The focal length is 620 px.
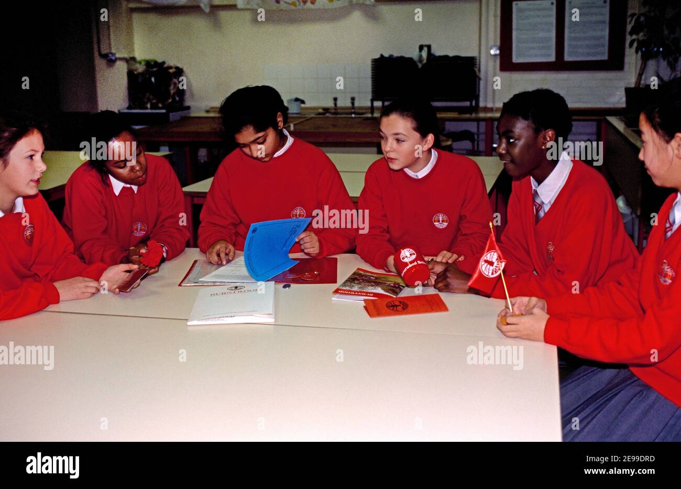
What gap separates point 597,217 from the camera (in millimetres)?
1800

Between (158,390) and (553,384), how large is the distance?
0.81 metres

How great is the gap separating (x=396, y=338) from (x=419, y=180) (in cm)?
95

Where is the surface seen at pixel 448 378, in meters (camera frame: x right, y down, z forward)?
(0.22, 0.28, 1.29)

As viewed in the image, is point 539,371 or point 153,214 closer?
point 539,371

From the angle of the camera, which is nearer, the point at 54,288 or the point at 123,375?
the point at 123,375

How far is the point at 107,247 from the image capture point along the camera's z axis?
7.27ft

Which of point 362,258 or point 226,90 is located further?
point 226,90

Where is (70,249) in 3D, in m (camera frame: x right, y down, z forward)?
(-0.88, 0.02, 2.02)

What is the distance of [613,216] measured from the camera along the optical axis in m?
1.88

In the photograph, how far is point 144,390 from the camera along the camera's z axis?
4.18 feet

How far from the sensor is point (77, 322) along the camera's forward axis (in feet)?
5.29

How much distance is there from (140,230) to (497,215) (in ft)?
5.45

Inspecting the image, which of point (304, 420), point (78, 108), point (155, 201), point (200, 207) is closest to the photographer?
point (304, 420)

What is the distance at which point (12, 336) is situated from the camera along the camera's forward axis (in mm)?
1537

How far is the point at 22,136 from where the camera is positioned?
178cm

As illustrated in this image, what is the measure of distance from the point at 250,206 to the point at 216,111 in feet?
13.1

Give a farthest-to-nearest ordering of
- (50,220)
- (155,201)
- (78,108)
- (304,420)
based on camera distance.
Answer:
(78,108), (155,201), (50,220), (304,420)

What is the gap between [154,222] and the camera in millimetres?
2486

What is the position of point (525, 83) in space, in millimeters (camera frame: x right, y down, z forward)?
(1745, -1516, 5859)

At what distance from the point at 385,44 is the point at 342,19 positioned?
48cm

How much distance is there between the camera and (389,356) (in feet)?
4.58
